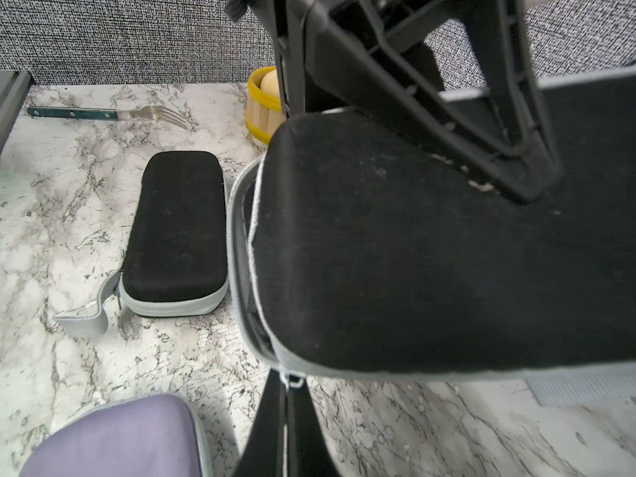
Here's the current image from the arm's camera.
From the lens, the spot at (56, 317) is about 16 centimetres away.
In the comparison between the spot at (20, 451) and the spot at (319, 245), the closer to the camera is the spot at (319, 245).
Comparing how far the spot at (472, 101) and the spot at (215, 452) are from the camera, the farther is the spot at (215, 452).
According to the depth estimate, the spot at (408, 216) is 8 centimetres from the camera.
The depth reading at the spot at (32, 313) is 19 centimetres.
